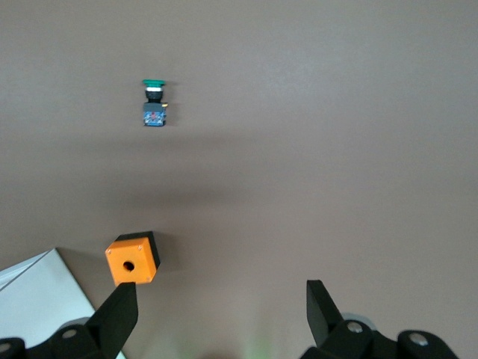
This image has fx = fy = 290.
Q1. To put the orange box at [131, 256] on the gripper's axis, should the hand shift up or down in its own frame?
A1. Down

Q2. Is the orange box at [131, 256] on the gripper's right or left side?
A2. Left

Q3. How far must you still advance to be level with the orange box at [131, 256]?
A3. Approximately 366 mm

